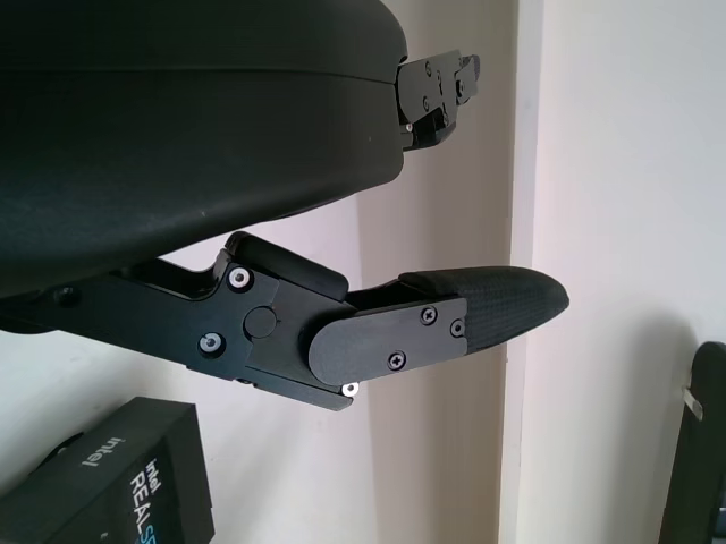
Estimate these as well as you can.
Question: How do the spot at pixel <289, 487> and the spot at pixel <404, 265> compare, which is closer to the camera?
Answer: the spot at pixel <289, 487>

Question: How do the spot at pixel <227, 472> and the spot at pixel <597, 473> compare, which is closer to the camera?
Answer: the spot at pixel <227, 472>

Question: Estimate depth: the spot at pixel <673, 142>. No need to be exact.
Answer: 43 cm

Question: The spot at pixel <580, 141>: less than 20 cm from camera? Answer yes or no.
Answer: no

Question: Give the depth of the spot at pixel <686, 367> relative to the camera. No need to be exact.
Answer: 49 cm

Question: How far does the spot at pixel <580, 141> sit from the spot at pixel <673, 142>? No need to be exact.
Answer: 8 cm

